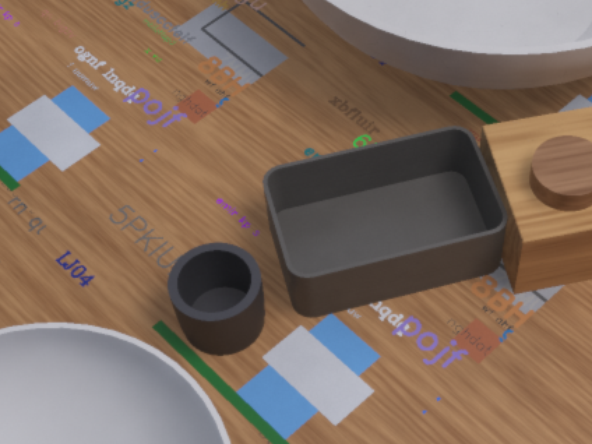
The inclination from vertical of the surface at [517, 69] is 11 degrees.
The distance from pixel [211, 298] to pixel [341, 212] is 79 millimeters.
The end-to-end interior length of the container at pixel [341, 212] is 101 millimeters.
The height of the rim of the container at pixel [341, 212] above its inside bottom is 33 millimeters.
